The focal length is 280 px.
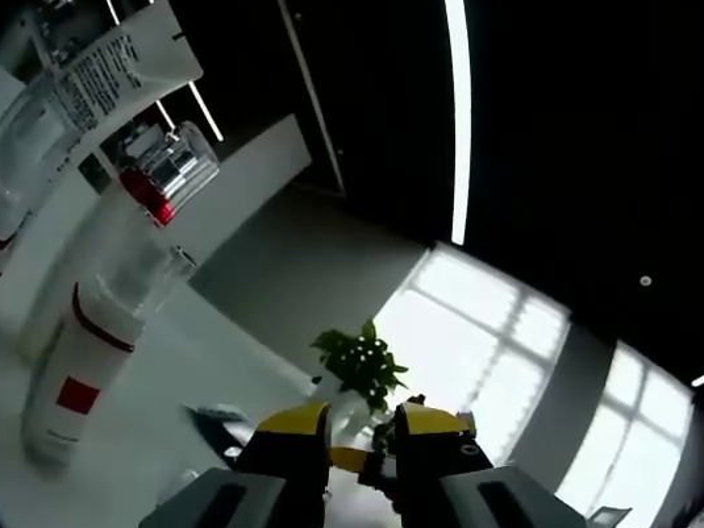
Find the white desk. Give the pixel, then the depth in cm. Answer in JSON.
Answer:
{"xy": [159, 406], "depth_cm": 17.1}

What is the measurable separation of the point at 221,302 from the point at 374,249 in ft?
6.111

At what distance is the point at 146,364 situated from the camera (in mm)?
211

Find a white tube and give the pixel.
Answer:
(120, 63)

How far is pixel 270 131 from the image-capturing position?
2576mm

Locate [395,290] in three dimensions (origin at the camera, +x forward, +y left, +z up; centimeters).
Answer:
(273.6, -43.0, -26.0)

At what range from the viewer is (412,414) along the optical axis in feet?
0.307

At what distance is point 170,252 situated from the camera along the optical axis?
0.079 m

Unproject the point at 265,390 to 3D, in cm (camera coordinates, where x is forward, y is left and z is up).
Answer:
(52.7, 18.5, -26.4)

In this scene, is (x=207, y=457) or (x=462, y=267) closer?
(x=207, y=457)

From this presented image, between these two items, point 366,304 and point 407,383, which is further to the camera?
point 366,304

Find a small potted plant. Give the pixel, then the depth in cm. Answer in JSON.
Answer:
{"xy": [357, 373], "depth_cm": 93.7}

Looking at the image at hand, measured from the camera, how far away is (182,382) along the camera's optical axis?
0.250 meters

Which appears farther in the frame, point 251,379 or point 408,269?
point 408,269

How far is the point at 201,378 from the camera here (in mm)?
309

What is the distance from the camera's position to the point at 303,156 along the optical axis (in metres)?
3.053

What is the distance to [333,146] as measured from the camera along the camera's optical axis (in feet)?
9.464

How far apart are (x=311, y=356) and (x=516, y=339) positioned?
6.364ft

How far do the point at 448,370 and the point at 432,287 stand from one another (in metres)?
0.852

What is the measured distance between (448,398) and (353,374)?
1.567 metres
